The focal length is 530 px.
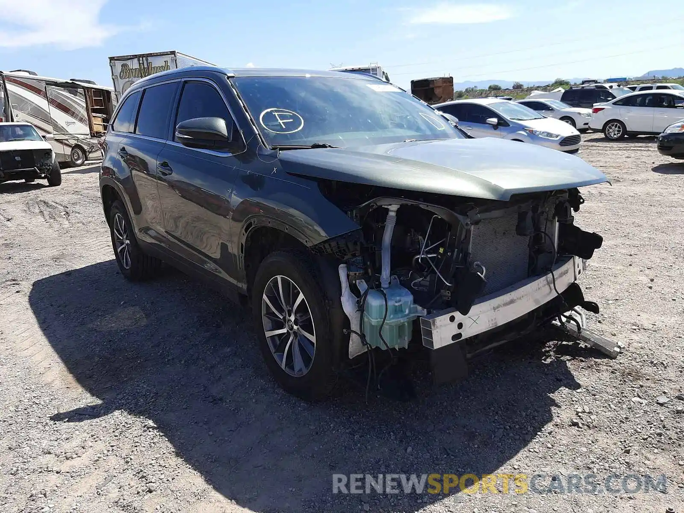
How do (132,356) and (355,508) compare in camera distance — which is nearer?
(355,508)

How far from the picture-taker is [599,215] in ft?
25.3

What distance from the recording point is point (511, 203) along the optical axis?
120 inches

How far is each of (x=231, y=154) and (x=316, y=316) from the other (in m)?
1.37

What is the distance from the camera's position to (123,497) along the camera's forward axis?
105 inches

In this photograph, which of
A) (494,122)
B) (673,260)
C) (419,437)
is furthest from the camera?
(494,122)

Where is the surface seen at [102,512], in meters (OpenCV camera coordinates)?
(-1.15, 1.23, 2.57)

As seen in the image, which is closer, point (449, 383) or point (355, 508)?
point (355, 508)

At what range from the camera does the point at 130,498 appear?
267 centimetres

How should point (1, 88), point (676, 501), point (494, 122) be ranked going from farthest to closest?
point (1, 88) > point (494, 122) > point (676, 501)

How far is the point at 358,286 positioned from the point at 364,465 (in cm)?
94

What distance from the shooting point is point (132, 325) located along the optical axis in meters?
4.84

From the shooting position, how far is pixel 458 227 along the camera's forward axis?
285 cm

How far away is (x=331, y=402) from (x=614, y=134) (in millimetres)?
18775

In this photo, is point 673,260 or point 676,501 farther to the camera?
point 673,260

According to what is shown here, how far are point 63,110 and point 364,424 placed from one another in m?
22.0

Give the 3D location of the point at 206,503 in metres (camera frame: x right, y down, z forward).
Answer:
(-0.66, 1.20, 2.60)

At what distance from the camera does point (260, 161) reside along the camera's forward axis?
3410 millimetres

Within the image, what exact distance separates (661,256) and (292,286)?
14.5ft

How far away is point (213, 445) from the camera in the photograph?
9.99ft

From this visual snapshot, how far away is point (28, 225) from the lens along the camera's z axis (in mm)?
9867

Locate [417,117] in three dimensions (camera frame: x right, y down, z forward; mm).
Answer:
(616, -1135, 4363)

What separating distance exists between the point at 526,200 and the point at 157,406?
265 centimetres
